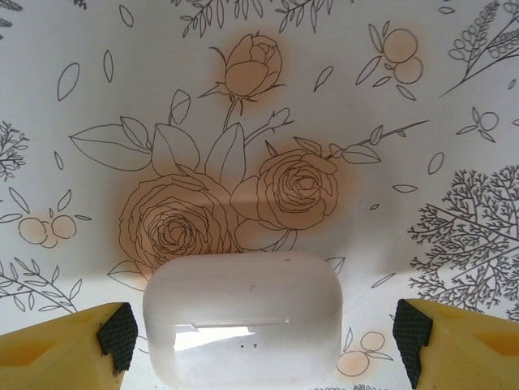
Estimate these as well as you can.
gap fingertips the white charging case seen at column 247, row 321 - 10 mm
